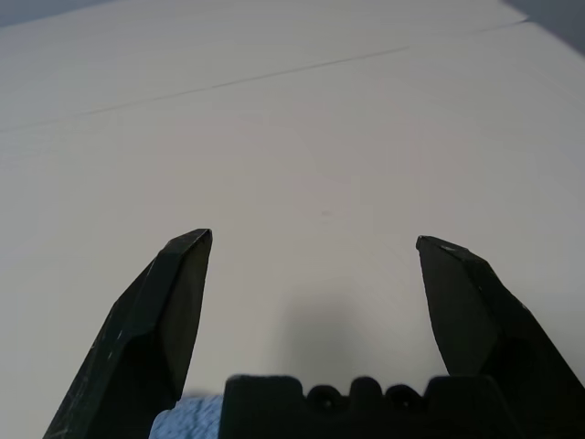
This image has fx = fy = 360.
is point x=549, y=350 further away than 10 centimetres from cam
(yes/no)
No.
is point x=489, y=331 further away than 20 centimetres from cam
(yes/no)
No.
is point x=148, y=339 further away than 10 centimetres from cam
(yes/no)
No.
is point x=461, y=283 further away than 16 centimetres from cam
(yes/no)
No.
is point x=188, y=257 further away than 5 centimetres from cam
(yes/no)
Yes.
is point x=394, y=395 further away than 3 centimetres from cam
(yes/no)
Yes.
